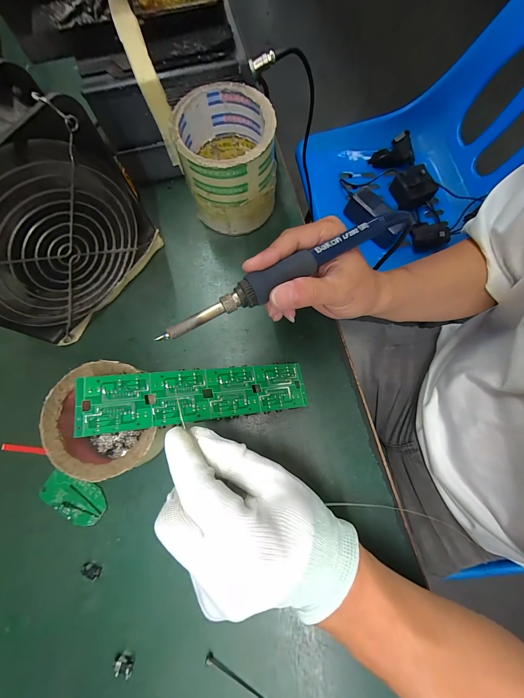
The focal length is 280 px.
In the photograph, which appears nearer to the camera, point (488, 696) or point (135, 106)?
point (488, 696)

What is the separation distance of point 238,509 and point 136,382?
0.407ft

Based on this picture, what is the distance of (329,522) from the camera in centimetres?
17.3

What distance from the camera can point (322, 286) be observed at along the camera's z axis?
0.195 m

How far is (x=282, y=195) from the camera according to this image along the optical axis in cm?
32.6

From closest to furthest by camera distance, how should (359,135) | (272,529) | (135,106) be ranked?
(272,529)
(135,106)
(359,135)

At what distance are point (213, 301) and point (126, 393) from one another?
0.129 metres

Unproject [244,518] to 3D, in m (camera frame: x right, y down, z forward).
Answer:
(-0.009, 0.082, 0.136)

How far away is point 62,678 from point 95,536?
99 mm

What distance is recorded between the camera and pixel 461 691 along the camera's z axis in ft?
0.526

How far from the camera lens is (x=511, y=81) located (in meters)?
0.557

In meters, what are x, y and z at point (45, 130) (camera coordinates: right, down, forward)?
(-0.132, -0.133, 0.171)

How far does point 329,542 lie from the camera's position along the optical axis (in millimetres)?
165

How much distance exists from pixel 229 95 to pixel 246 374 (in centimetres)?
24.6

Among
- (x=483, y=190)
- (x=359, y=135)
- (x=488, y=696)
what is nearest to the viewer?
(x=488, y=696)

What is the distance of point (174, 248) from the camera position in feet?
1.005

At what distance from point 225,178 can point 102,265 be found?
134mm

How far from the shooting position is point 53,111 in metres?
0.165

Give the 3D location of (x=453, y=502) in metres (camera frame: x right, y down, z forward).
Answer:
(0.239, 0.191, 0.350)

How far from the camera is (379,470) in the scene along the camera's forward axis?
248 mm

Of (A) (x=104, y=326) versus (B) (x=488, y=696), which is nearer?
(B) (x=488, y=696)

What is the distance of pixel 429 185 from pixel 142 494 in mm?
798

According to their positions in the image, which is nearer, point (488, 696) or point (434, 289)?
point (488, 696)
